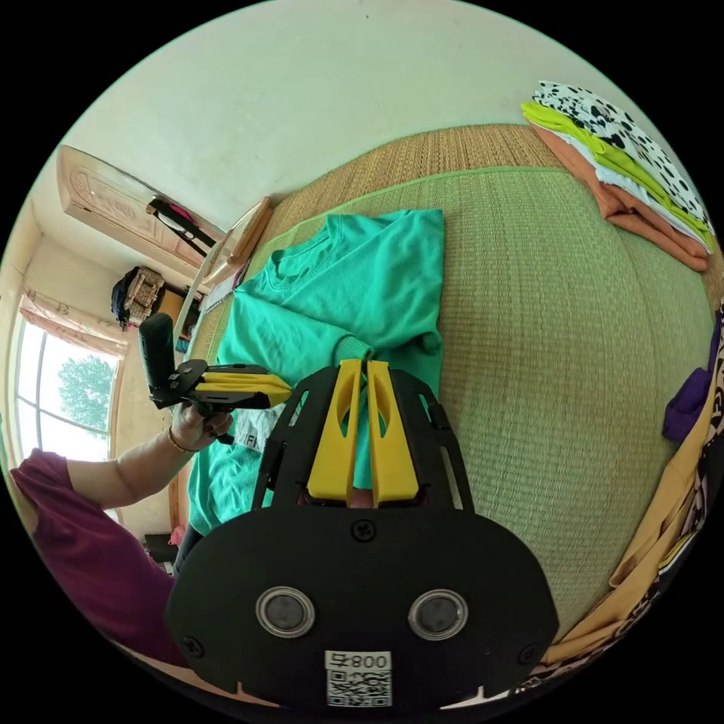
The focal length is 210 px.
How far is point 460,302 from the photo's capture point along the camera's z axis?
0.701 ft

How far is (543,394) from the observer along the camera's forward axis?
147 millimetres

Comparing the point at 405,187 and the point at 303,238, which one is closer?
the point at 405,187

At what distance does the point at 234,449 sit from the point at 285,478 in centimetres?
37.5

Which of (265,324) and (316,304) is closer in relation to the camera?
(316,304)

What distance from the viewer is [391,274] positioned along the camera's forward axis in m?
0.252

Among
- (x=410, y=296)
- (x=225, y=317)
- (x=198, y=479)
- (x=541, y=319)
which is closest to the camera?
(x=541, y=319)

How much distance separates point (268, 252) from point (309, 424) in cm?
62.4

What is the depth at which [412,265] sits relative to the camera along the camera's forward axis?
0.796 feet

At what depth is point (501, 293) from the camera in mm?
190

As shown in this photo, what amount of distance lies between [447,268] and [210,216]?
117.8 cm

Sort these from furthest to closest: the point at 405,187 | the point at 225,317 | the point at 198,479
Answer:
the point at 225,317, the point at 198,479, the point at 405,187

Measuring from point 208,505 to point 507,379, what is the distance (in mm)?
605

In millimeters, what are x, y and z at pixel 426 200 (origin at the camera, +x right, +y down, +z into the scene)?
(106, -272, 275)

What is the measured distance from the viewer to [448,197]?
0.832 feet

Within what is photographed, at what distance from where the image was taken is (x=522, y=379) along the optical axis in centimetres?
16.1

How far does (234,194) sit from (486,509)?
3.813ft

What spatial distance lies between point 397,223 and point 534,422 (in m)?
0.300

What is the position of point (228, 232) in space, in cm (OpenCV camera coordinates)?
(-64.4, -64.7, 77.8)

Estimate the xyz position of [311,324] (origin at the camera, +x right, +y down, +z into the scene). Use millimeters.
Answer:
(-76, -65, 315)

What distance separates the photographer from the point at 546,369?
0.150 m

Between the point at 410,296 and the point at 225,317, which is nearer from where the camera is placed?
the point at 410,296

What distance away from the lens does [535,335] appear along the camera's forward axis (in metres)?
0.162
